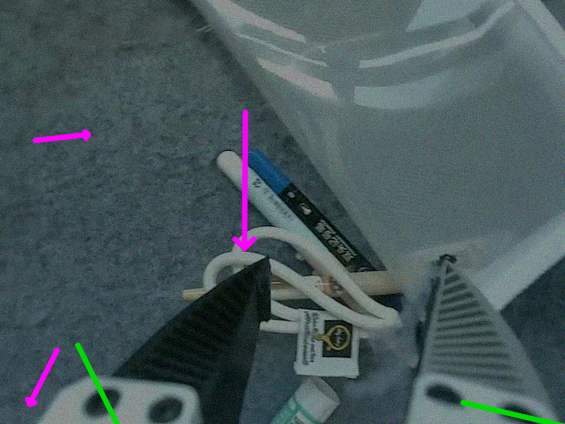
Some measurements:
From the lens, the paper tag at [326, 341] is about 0.184 m away.
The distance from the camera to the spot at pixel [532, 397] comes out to 0.073 m.
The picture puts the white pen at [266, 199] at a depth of 0.196 m.
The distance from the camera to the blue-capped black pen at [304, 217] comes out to 0.198 m.
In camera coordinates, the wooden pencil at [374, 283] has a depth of 0.194 m.
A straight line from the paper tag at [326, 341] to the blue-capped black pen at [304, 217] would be 0.059 m long.
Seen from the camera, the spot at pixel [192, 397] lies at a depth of 0.076 m.
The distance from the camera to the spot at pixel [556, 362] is 0.213 m.
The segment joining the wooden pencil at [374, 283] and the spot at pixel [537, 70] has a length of 0.142 m.
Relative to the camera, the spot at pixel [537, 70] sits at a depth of 0.210 m.
